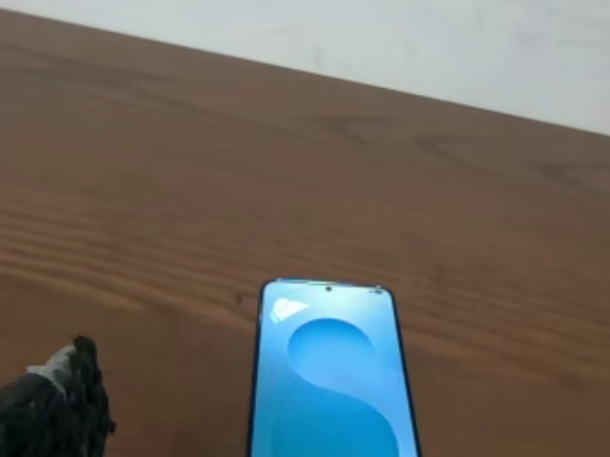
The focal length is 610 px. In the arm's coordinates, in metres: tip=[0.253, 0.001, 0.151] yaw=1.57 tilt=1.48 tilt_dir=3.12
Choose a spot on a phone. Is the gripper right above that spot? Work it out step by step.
Phone: pixel (332, 435)
Going straight down, the gripper lands: below the image
Offset right in the image: about 0.010 m
Offset up in the image: about 0.106 m
Image right, in the arm's axes = (cos(yaw), sin(yaw)) = (cos(1.57), sin(1.57)) = (0.001, 1.000)
Image up, in the arm's axes = (-sin(yaw), cos(yaw)) = (-1.000, 0.001)
Move = offset right * image right + offset up * image up = 0.010 * (0.001, 1.000) + 0.106 * (-1.000, 0.001) = (-0.106, 0.010) m
Goal = tip + move = (0.253, 0.001) + (-0.106, 0.010) = (0.147, 0.011) m
Distance to move = sqrt((-0.106)^2 + 0.010^2) = 0.106 m
Lined up (within 0.02 m)? 0.106 >= 0.02, so no
